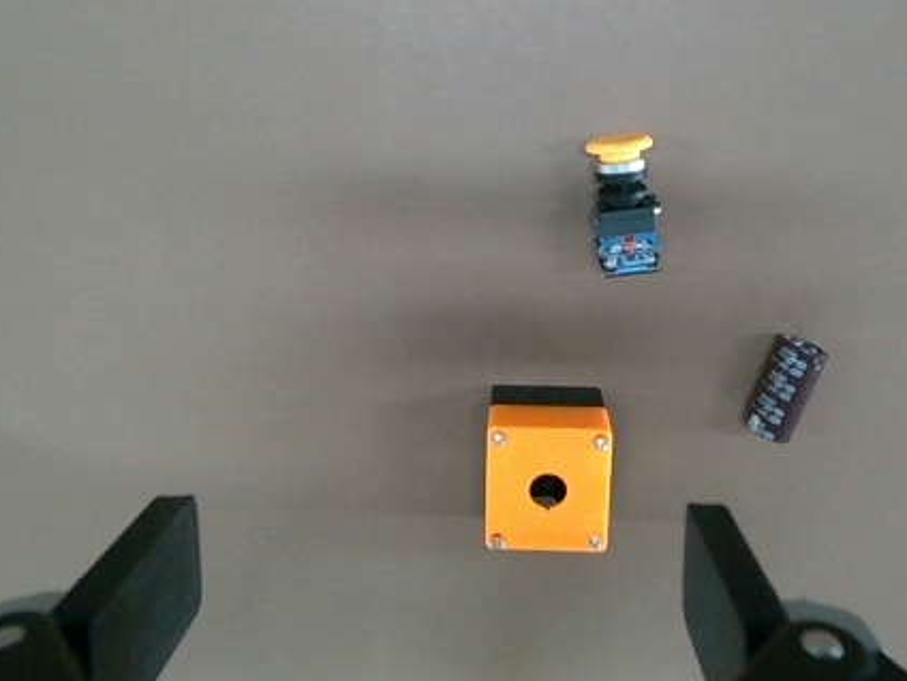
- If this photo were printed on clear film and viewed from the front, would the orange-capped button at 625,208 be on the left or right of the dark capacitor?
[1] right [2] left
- [2]
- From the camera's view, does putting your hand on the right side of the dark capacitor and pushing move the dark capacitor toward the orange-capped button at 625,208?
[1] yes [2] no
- [1]
